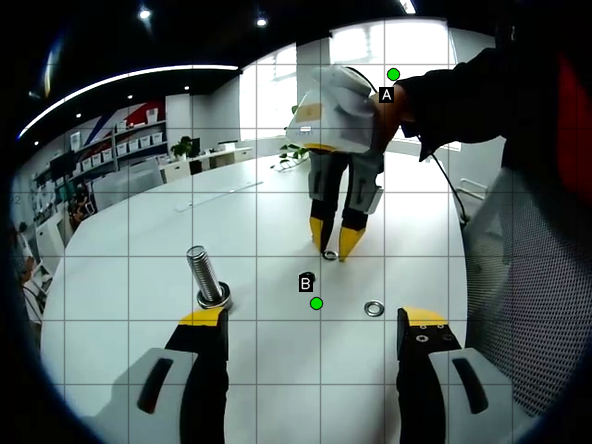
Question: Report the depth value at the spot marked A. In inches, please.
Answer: 71.1

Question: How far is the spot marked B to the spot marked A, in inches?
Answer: 112.5

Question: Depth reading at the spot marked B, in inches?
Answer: 7.0

